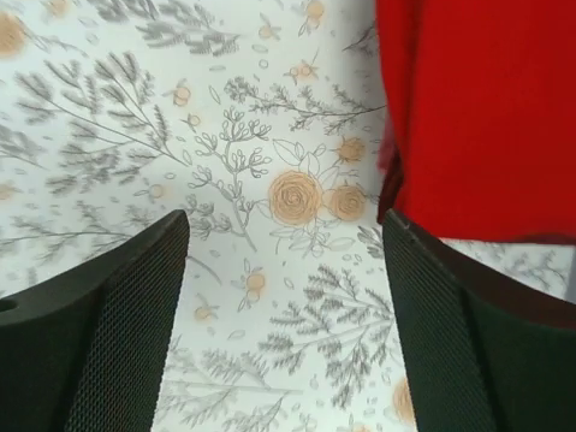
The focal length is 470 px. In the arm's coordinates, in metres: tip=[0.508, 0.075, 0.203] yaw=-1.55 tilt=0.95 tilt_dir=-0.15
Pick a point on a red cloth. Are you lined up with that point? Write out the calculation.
Red cloth: pixel (524, 28)
Going straight down, the gripper lands at: (229, 203)
Gap right in the picture ≈ 0.163 m
Gap up in the picture ≈ 0.104 m
Picture right, in the arm's axes = (cos(yaw), sin(yaw)) = (cos(-1.55), sin(-1.55)) = (0.021, -1.000)
Picture up, in the arm's axes = (-sin(yaw), cos(yaw)) = (1.000, 0.021)
Move = gap right × picture right + gap up × picture up = 0.163 × (0.021, -1.000) + 0.104 × (1.000, 0.021) = (0.107, -0.161) m
Goal = tip + move = (0.508, 0.075) + (0.107, -0.161) = (0.615, -0.086) m
Length of the move = √(0.107² + (-0.161)²) = 0.193 m
Lined up (within 0.02 m)? 0.193 ≥ 0.02, so no
